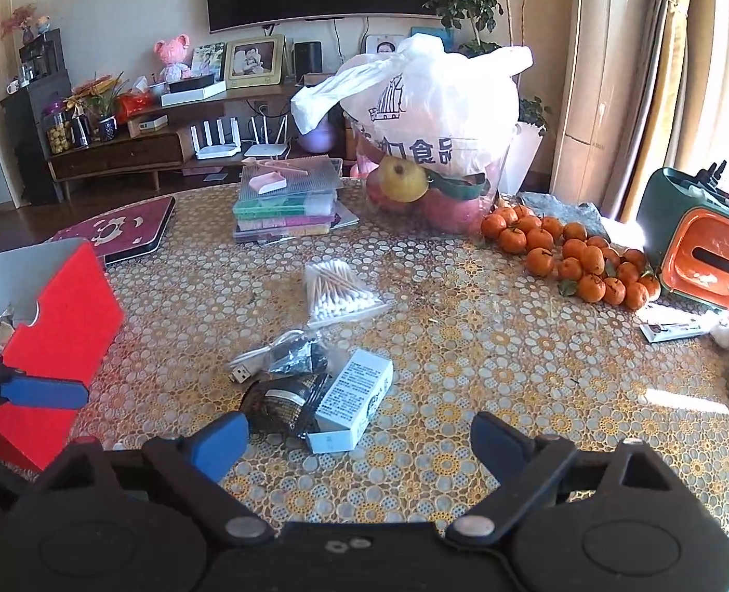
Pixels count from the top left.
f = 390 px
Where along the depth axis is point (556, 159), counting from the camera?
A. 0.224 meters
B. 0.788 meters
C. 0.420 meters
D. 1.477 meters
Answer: D.
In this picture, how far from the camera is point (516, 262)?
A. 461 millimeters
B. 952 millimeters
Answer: A.
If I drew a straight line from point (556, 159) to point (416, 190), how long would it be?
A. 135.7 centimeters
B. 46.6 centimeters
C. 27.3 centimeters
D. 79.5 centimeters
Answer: A.
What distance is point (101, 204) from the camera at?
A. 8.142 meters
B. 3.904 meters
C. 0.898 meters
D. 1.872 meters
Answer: D.
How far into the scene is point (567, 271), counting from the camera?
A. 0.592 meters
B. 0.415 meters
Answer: B.
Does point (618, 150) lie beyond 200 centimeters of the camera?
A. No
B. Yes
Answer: A.
